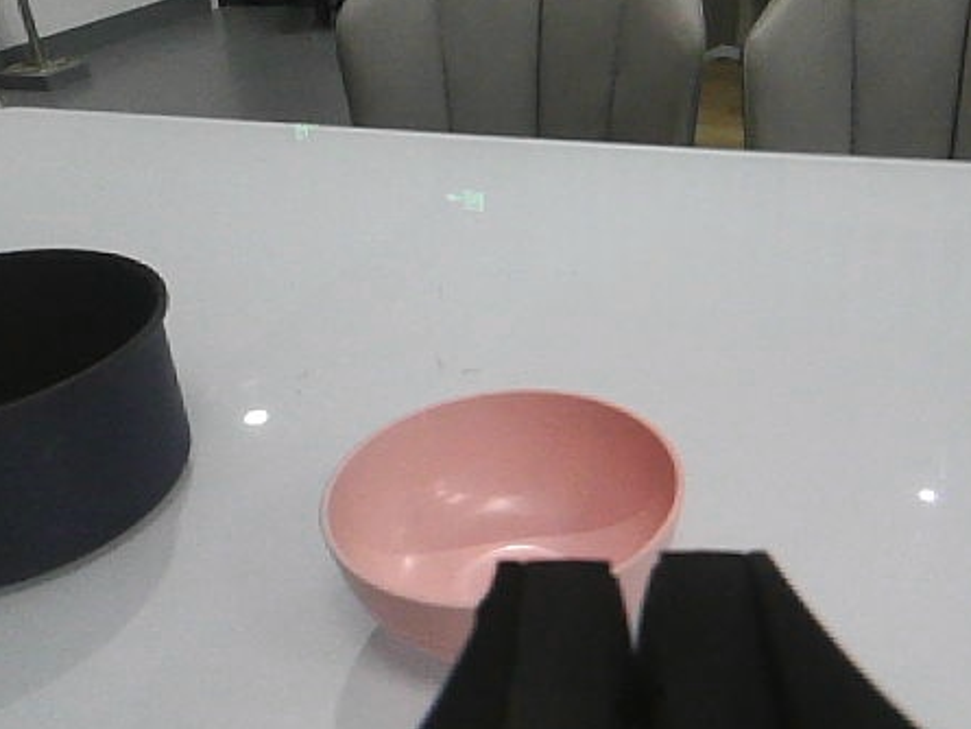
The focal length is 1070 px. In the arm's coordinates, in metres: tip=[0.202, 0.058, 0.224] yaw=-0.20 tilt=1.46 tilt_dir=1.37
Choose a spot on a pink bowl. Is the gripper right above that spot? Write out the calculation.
Pink bowl: pixel (516, 476)
Where the gripper would land: (635, 638)
Offset right in the picture ≈ -0.057 m
Offset up in the picture ≈ 0.295 m
Picture right, in the arm's axes = (cos(yaw), sin(yaw)) = (cos(-0.20), sin(-0.20)) = (0.980, -0.199)
Picture up, in the arm's axes = (-sin(yaw), cos(yaw)) = (0.199, 0.980)
Move = offset right × picture right + offset up × picture up = -0.057 × (0.980, -0.199) + 0.295 × (0.199, 0.980) = (0.003, 0.300) m
New position = tip + move = (0.202, 0.058) + (0.003, 0.300) = (0.205, 0.358) m
Distance to move = √(0.003² + 0.300²) = 0.300 m
Lined up (within 0.02 m)? 0.300 ≥ 0.02, so no
